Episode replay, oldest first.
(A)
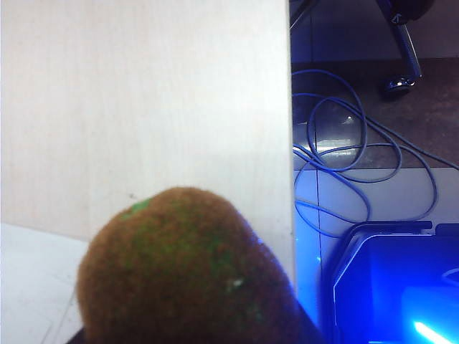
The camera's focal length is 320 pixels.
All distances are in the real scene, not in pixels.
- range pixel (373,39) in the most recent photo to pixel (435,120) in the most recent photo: 27.0 cm
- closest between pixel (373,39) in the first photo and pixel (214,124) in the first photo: Pixel (214,124) in the first photo
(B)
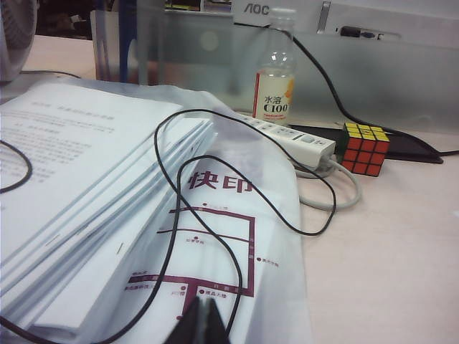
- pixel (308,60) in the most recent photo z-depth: 61.6 cm
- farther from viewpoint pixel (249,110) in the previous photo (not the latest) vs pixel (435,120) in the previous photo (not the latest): Pixel (435,120) in the previous photo (not the latest)
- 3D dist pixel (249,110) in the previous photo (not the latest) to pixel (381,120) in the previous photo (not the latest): 83.1 cm
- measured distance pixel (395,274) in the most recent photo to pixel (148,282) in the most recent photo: 23.7 cm
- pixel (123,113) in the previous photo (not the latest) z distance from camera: 13.4 cm
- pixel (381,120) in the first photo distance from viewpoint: 86.3 cm
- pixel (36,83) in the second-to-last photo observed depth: 13.6 cm
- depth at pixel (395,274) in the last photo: 32.4 cm
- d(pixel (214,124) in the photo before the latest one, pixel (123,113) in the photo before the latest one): 3.8 cm
